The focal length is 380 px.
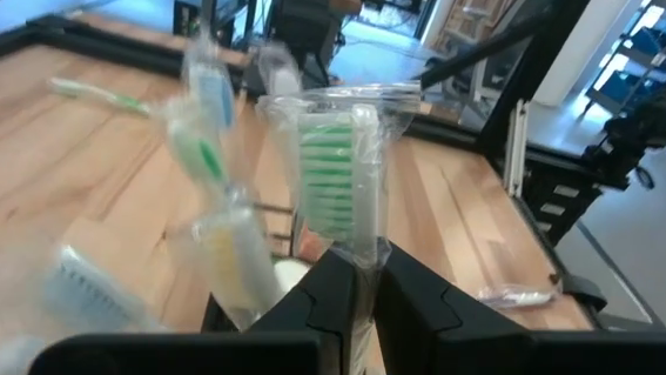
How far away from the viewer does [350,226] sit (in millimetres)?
89

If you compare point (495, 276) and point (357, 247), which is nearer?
point (357, 247)

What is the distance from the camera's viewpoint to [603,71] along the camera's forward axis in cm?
383.6

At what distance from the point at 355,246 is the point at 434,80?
0.545 meters

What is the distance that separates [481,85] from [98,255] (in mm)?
2284

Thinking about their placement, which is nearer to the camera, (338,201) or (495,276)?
(338,201)

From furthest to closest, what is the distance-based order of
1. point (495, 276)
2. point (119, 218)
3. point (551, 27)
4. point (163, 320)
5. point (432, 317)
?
point (551, 27), point (495, 276), point (119, 218), point (163, 320), point (432, 317)

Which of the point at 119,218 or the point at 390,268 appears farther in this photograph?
the point at 119,218

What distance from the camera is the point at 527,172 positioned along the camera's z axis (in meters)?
0.671

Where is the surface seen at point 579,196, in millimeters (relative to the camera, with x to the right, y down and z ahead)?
(447, 17, 689)

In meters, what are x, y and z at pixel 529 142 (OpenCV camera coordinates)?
(0.362, -0.082, 0.702)

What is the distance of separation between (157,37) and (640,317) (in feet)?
7.377

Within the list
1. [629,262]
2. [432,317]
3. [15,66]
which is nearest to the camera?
[432,317]

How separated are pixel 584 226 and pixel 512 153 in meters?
2.177

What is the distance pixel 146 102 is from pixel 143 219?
0.737 ft

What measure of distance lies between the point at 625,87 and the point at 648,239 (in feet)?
6.570

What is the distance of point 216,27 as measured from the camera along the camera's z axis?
6.894ft

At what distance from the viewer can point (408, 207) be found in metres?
0.465

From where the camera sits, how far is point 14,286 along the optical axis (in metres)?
0.256

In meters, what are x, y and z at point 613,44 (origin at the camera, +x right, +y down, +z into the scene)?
(2.830, -1.445, 3.818)

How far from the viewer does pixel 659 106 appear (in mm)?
610

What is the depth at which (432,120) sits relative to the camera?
0.673m

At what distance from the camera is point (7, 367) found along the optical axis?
21.7 cm
